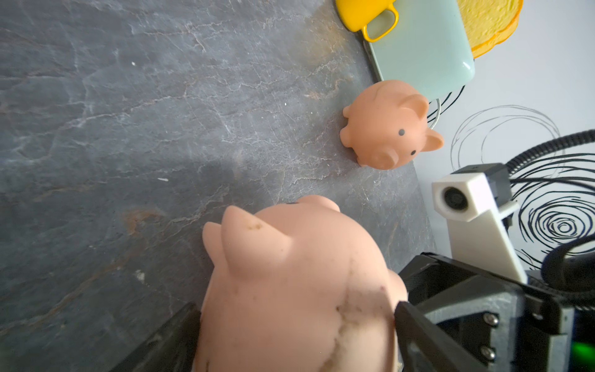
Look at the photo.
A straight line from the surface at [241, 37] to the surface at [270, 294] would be 8.7 in long.
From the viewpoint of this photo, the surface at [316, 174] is 9.7 in away.
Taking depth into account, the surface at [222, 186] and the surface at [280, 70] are 6.1 in apart.
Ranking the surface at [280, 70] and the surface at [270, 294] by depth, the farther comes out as the surface at [280, 70].
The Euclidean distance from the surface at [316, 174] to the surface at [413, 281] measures 5.4 in.
